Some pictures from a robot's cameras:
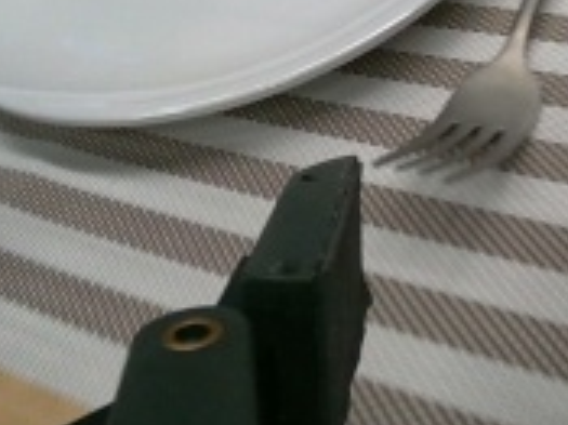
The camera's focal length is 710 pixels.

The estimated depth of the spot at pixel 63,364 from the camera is 17.5 cm.
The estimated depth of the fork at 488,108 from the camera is 17.1 cm.
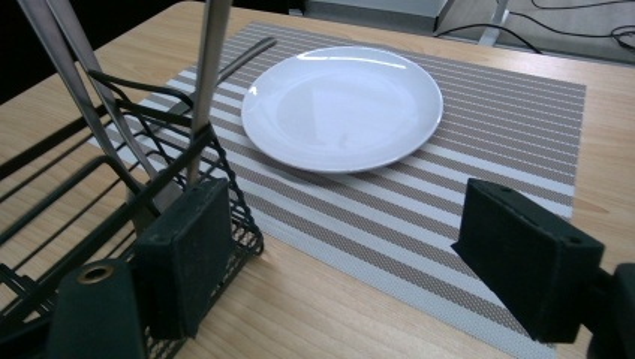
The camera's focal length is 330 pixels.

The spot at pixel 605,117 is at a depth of 30.6 cm.
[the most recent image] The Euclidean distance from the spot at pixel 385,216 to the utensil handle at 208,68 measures 17.6 cm.
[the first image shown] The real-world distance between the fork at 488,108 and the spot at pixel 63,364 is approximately 11.7 cm.
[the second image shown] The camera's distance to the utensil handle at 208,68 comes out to 13.3 cm.
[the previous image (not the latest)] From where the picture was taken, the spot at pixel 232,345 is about 7.0 cm away.
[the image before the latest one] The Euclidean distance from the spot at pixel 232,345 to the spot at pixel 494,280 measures 9.0 cm.
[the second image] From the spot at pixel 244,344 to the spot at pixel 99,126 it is 15.6 cm.
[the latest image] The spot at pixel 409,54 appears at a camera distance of 40.5 cm.
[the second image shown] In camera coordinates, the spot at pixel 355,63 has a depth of 38.4 cm.
